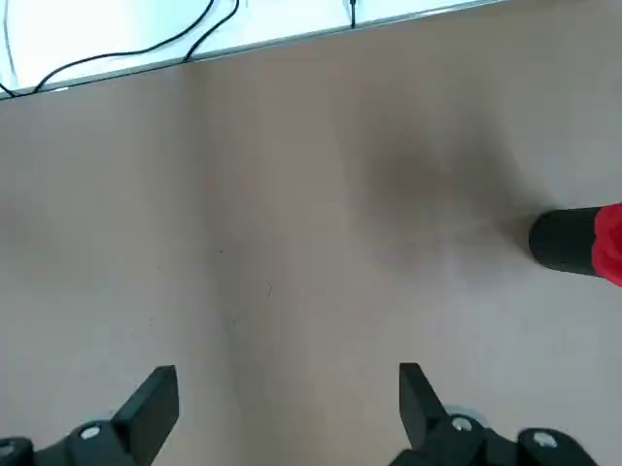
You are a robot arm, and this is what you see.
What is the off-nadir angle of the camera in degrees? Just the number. 1
